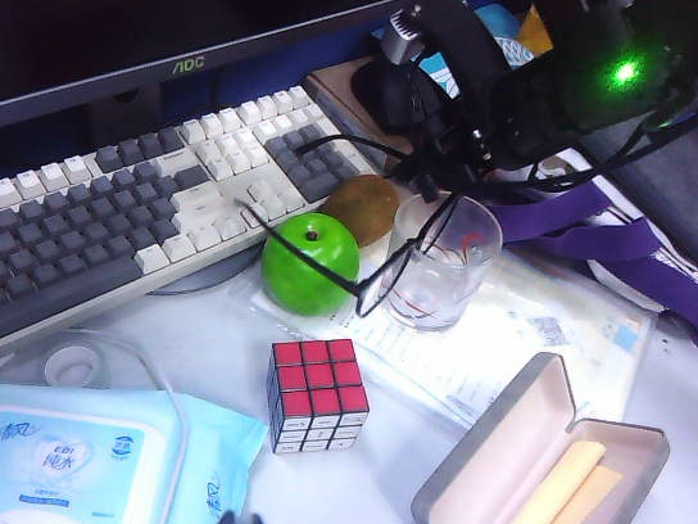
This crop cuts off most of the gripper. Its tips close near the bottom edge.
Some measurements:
1. Is the apple at 311,262 inside 19 in of the manipulator's finger tips?
yes
